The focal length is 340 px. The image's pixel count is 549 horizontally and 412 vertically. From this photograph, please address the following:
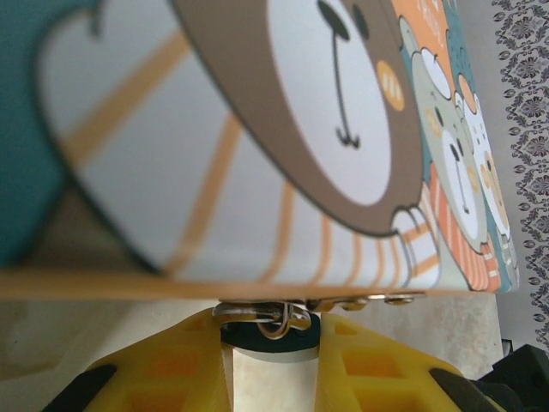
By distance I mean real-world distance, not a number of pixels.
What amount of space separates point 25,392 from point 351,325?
81 millimetres

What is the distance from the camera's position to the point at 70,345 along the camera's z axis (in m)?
0.09

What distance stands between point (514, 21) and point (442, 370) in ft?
2.11

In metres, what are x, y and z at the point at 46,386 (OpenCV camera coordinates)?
(-0.056, 0.045, 0.084)

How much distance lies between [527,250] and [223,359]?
2.045 ft

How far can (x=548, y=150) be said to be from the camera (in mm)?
499

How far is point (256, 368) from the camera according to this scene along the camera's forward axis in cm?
13.7

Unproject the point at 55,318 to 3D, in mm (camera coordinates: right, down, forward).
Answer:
(-56, 28, 87)

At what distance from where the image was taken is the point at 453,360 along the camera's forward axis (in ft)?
1.07

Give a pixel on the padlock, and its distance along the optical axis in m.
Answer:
(274, 333), 0.077 m

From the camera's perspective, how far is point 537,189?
0.51 metres

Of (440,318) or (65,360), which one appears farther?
(440,318)

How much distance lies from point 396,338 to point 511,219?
43.1 cm

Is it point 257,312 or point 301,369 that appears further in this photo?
point 301,369

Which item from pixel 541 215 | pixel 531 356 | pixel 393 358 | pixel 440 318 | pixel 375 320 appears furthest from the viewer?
pixel 541 215

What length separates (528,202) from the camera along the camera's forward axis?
520mm

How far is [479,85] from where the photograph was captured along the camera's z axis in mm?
542

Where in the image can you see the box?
[257,129]

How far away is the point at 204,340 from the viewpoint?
7.4cm
